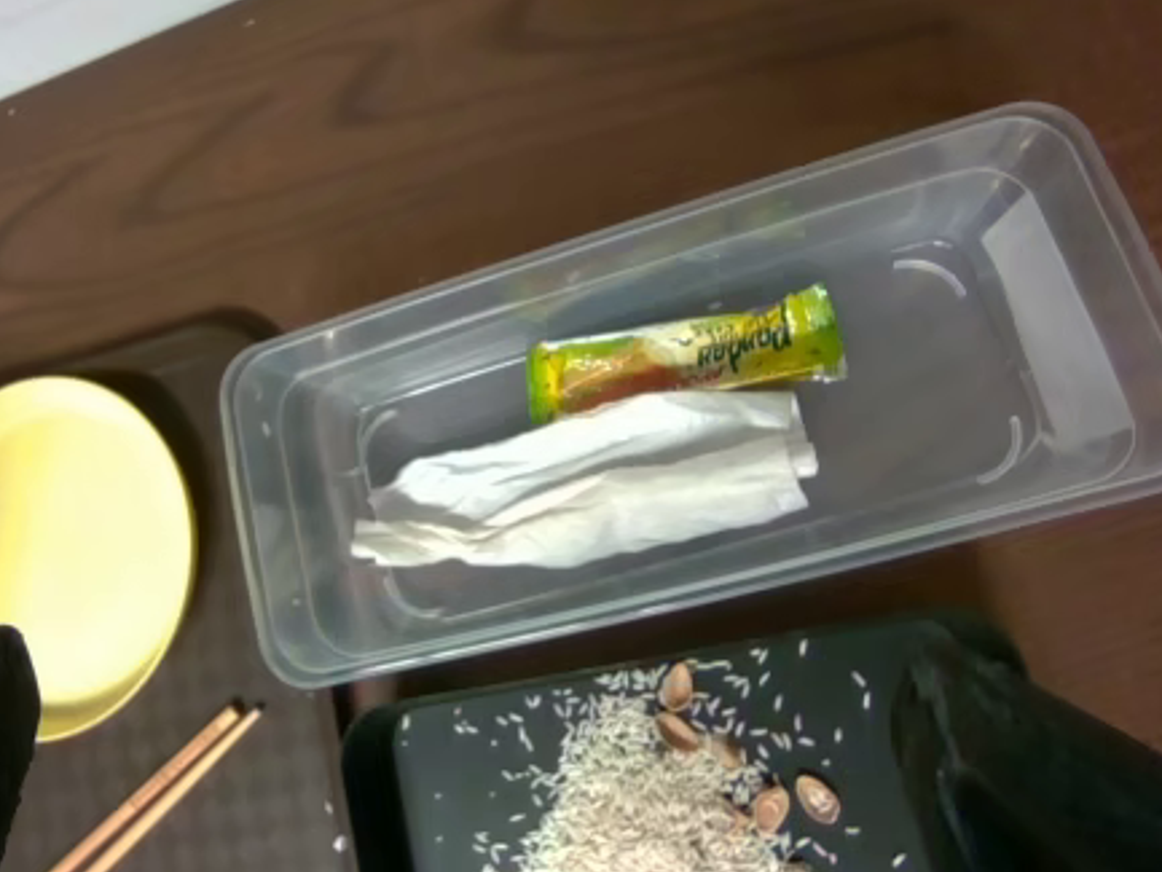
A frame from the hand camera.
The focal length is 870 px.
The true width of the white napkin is 6.2 cm.
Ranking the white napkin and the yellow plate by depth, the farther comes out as the yellow plate.
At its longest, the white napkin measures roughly 19.4 cm.
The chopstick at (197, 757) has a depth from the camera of 42.5 cm.
